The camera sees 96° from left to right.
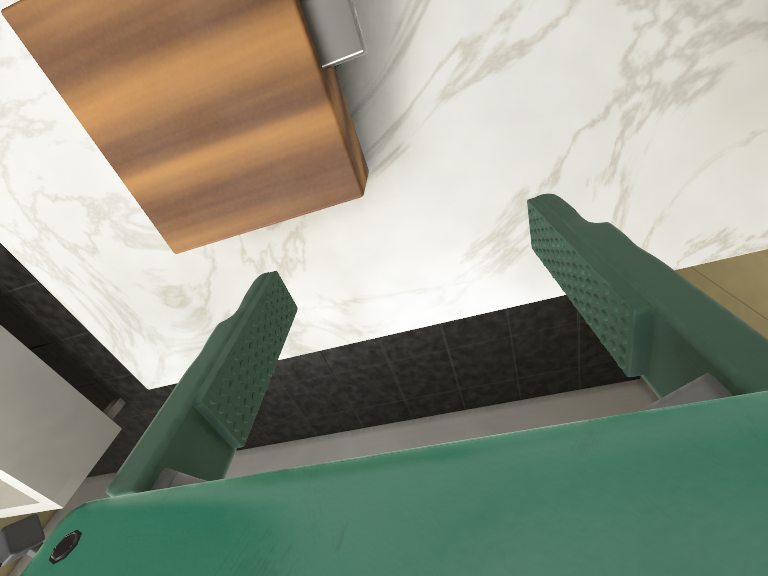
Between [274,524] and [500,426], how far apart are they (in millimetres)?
1832

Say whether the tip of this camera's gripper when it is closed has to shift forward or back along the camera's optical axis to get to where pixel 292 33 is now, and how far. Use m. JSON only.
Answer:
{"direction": "forward", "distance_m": 0.024}

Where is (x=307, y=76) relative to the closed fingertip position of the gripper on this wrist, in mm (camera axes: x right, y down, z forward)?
(-47, -98, 34)

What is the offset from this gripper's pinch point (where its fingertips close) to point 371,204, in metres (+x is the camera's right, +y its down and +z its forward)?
(-0.017, -0.055, 0.131)

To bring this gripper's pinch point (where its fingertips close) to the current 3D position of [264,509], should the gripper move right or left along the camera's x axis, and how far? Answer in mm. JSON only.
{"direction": "left", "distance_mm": 23}

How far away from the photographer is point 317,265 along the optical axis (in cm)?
30.8

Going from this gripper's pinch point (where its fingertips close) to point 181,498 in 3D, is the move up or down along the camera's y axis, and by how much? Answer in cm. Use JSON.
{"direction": "down", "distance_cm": 4.4}

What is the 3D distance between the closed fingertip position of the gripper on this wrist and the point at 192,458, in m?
0.10

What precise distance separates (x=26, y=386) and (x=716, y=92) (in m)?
2.11

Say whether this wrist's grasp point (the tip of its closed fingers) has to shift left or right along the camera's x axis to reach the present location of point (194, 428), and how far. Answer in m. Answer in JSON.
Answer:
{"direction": "left", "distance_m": 0.057}

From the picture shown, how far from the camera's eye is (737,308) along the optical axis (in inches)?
38.30

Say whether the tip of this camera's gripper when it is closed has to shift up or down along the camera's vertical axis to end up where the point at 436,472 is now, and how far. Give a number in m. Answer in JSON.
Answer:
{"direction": "down", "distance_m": 0.035}

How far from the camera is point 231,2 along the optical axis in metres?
0.16

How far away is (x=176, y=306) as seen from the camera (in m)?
0.34

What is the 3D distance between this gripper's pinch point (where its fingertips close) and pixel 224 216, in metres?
0.14

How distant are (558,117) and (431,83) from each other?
9.2 centimetres

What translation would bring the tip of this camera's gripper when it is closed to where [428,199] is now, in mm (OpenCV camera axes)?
(28, -58, 128)

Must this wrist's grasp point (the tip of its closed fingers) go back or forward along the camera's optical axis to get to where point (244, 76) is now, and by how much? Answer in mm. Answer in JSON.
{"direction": "forward", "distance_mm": 35}

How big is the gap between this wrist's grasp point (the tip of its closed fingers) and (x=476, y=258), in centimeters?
17.2

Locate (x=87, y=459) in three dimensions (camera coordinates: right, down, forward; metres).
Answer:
(-1.331, 0.770, 1.551)
